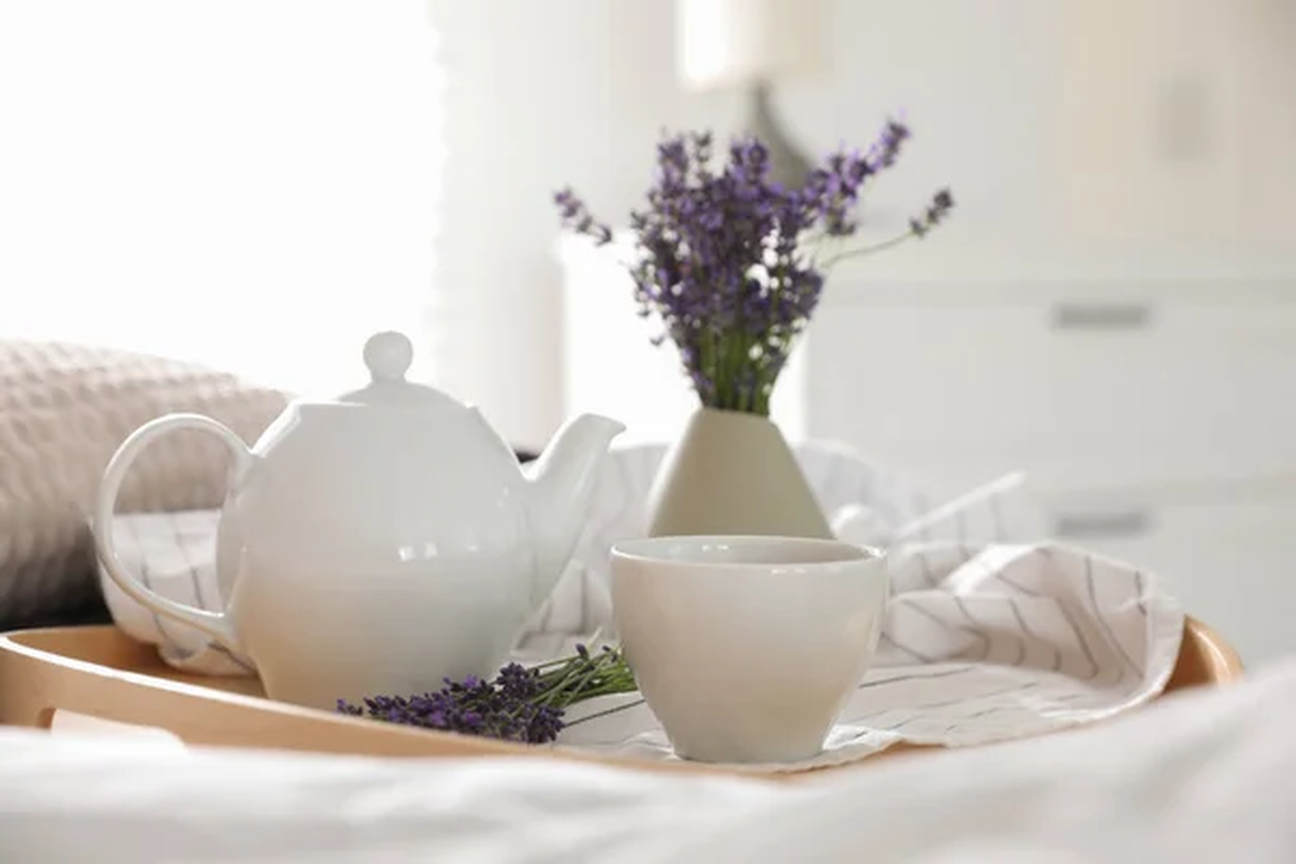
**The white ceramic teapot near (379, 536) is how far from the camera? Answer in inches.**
41.2

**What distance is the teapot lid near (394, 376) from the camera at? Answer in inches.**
43.5

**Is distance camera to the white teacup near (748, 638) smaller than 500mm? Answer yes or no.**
no

